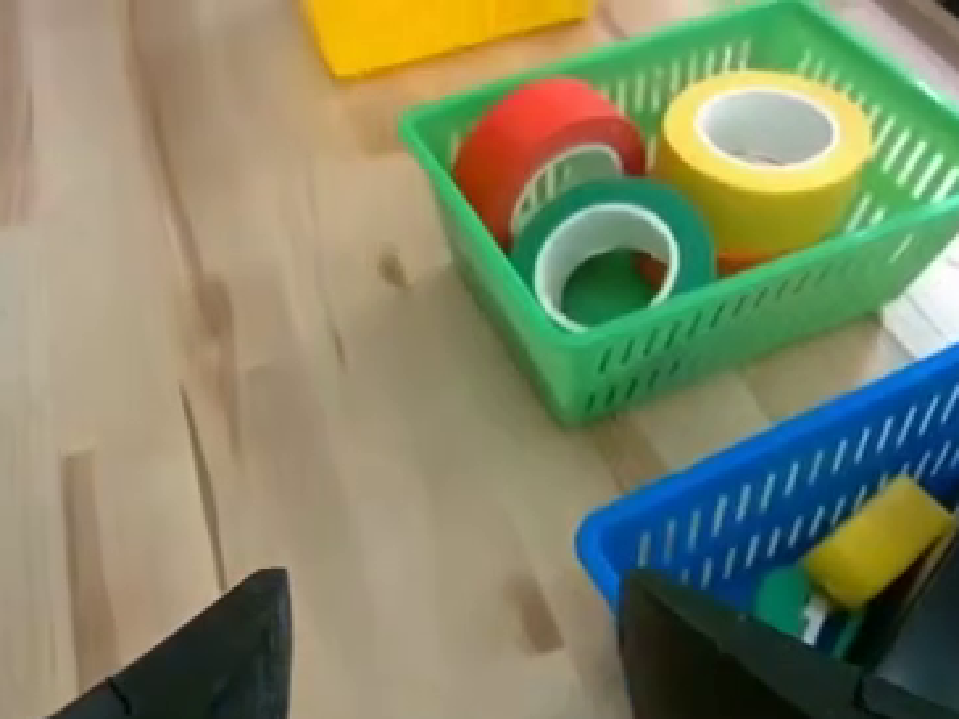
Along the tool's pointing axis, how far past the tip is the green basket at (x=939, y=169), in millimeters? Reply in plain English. The approach depth from the fingertips to the green basket at (x=939, y=169) is about 179 mm.
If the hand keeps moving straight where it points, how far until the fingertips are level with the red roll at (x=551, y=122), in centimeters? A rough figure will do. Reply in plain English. Moving straight along its axis, the tool tip reaches the level of the red roll at (x=551, y=122) after 18 cm.
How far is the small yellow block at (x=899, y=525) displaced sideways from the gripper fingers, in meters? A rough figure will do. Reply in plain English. The lateral move that lines the hand up with the small yellow block at (x=899, y=525) is 0.11 m to the right.
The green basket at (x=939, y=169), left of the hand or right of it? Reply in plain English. The lateral correction needed for the green basket at (x=939, y=169) is to the right.
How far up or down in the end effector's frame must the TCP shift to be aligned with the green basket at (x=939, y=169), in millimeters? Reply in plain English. The TCP, moving up or down in the end effector's frame to center on the green basket at (x=939, y=169), needs to go 50 mm up.
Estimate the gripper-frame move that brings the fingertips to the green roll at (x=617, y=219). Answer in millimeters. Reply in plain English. In the gripper's frame, the offset from the fingertips to the green roll at (x=617, y=219) is 59 mm to the right, 35 mm up and 178 mm forward.
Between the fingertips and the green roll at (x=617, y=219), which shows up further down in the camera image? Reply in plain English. The fingertips are further down in the camera image.
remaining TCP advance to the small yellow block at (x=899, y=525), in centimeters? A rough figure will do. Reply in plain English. The remaining forward travel before the fingers are even with the small yellow block at (x=899, y=525) is 9 cm.
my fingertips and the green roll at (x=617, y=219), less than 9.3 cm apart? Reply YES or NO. NO
